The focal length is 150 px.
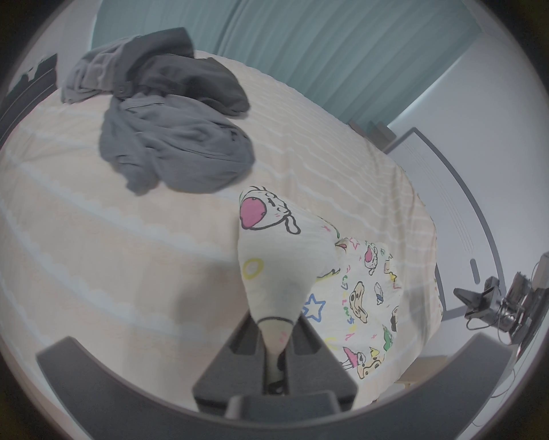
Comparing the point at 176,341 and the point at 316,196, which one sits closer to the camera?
the point at 176,341

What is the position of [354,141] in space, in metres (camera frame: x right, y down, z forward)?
(0.498, -0.483, 0.783)

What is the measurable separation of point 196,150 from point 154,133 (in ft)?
0.177

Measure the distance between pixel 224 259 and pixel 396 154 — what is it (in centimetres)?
164.4

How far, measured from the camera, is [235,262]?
14.8 centimetres

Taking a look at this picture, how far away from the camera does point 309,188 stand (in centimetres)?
27.2

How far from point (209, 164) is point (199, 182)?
0.072 feet

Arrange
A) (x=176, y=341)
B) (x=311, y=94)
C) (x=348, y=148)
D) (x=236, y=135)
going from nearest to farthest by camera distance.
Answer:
1. (x=176, y=341)
2. (x=236, y=135)
3. (x=348, y=148)
4. (x=311, y=94)

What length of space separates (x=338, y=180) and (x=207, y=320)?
15.41 inches

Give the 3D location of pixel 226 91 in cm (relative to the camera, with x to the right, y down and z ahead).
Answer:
(-9.2, -24.6, 22.0)

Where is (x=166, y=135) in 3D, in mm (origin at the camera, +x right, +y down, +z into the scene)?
(-113, -89, 122)

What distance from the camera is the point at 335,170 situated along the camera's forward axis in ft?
1.240

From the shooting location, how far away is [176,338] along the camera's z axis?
8.9 centimetres

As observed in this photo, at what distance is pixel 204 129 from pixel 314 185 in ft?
0.717

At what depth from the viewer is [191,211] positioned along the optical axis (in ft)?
0.491

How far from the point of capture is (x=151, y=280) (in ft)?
0.332

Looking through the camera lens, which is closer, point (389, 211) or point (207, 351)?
point (207, 351)

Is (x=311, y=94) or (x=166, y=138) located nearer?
(x=166, y=138)

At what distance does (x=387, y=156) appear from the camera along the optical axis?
2.666ft

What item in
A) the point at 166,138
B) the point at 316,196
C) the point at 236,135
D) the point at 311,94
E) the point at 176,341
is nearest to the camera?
the point at 176,341

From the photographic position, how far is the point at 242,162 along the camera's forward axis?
173 mm

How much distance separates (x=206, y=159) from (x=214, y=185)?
3.4 cm

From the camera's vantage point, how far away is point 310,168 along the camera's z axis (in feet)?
1.017
